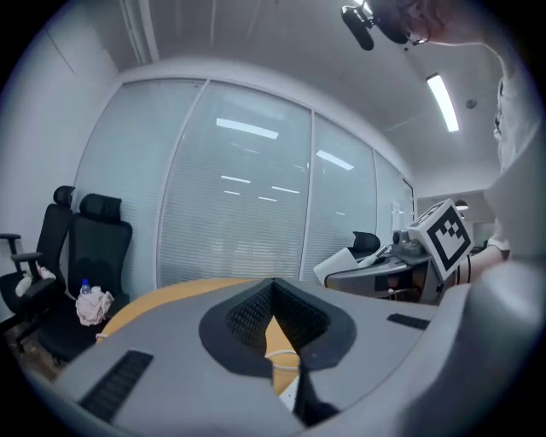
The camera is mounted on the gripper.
estimated depth of point (x=374, y=231) = 1285 millimetres
point (x=355, y=274) camera depth = 127 millimetres
distance between point (x=165, y=243) and point (x=338, y=300) = 973 millimetres
lens-to-point (x=191, y=255) distance = 740 millimetres
distant one of point (x=165, y=243), point (x=338, y=300) = Point (x=165, y=243)
